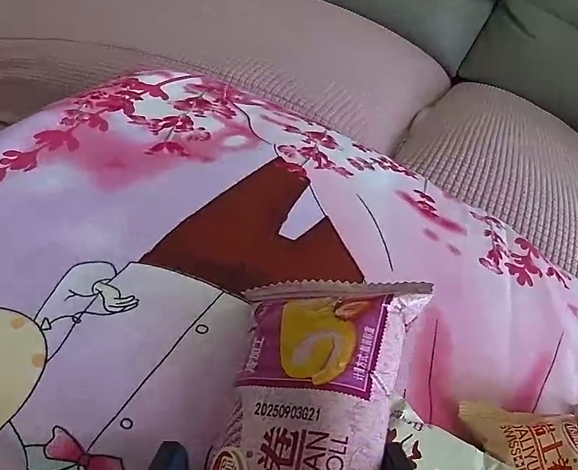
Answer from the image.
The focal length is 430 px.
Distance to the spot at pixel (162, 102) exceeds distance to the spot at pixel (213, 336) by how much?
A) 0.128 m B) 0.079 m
A
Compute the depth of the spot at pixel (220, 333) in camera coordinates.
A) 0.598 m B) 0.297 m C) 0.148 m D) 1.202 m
C
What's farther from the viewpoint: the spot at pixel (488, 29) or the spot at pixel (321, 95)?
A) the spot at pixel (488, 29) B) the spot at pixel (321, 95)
A
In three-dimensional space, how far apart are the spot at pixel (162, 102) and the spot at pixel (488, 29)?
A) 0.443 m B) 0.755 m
B
